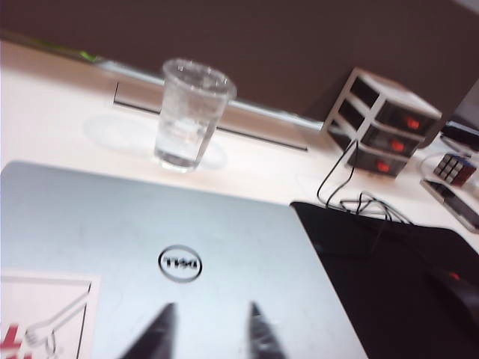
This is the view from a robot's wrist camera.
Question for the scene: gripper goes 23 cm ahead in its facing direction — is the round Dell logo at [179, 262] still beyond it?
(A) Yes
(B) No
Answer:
(B)
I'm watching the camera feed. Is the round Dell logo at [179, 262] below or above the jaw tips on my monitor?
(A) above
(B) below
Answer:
(A)
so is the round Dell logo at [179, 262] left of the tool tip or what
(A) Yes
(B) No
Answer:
(A)
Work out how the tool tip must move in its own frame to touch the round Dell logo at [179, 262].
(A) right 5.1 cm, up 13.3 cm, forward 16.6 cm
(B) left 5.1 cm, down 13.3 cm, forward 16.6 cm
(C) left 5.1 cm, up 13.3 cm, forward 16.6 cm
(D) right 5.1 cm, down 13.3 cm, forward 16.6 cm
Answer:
(B)
